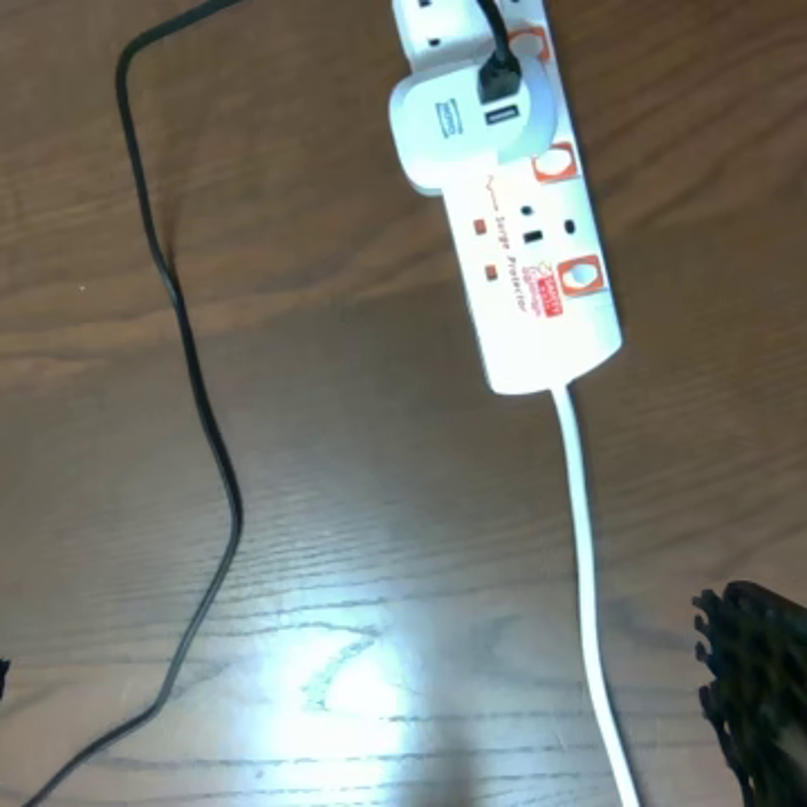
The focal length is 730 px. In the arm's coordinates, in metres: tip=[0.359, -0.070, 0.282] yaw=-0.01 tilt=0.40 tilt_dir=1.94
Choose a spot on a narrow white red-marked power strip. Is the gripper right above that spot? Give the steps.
Narrow white red-marked power strip: pixel (518, 202)
Where the gripper would land: (407, 434)
Gap right in the image ≈ 0.052 m
Gap up in the image ≈ 0.113 m
Image right, in the arm's axes = (cos(yaw), sin(yaw)) = (cos(-0.01), sin(-0.01)) = (1.000, -0.010)
Image up, in the arm's axes = (-sin(yaw), cos(yaw)) = (0.010, 1.000)
Move = gap right × image right + gap up × image up = 0.052 × (1.000, -0.010) + 0.113 × (0.010, 1.000) = (0.053, 0.112) m
Goal = tip + move = (0.359, -0.070) + (0.053, 0.112) = (0.412, 0.042) m
Distance to move = √(0.053² + 0.112²) = 0.124 m
Lined up (within 0.02 m)? 0.124 ≥ 0.02, so no
